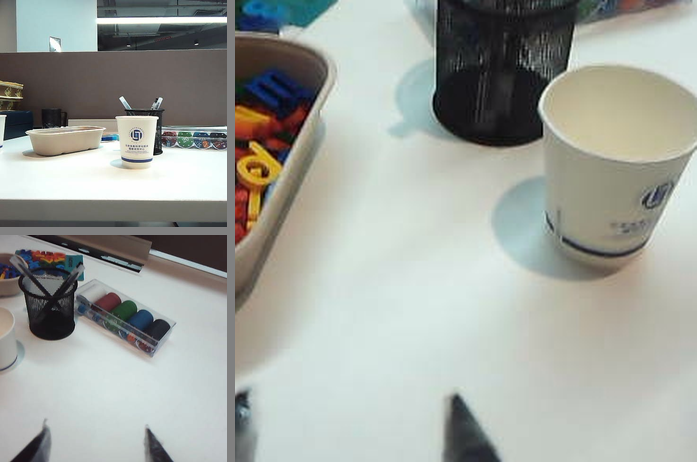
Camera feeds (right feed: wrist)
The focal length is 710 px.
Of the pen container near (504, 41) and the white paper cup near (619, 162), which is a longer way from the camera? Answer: The pen container
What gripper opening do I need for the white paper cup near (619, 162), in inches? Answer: 2.6 in
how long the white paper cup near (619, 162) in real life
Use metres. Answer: 0.095 m
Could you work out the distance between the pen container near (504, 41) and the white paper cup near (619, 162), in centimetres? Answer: 11.1 cm
